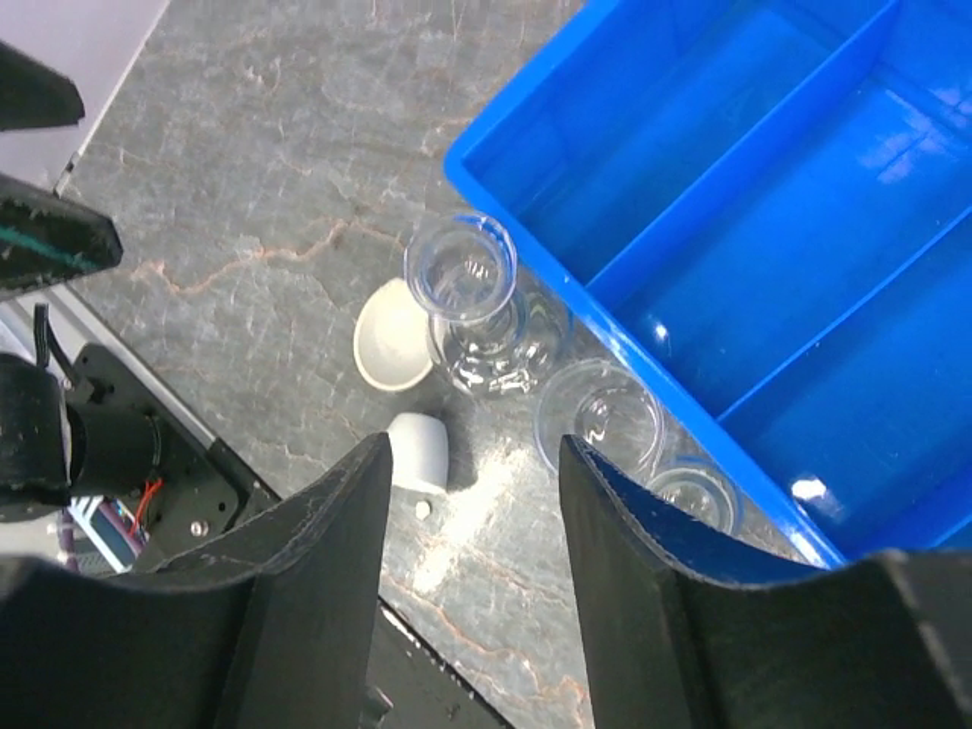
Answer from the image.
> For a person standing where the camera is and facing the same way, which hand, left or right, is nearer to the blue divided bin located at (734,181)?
right
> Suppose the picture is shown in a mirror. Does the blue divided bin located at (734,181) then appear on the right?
no
